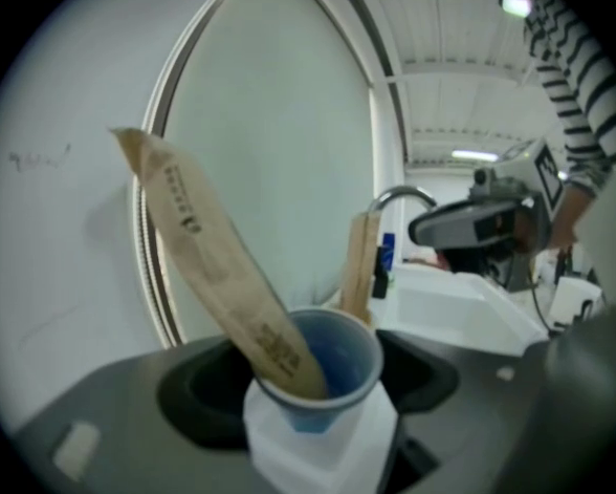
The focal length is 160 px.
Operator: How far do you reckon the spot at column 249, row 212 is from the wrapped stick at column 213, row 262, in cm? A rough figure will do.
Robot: approx 28 cm
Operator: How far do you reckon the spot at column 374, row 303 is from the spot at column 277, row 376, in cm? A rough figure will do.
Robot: approx 36 cm
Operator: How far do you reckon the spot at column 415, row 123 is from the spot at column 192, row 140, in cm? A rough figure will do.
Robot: approx 337 cm
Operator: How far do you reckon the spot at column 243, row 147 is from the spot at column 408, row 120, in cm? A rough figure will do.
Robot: approx 283 cm
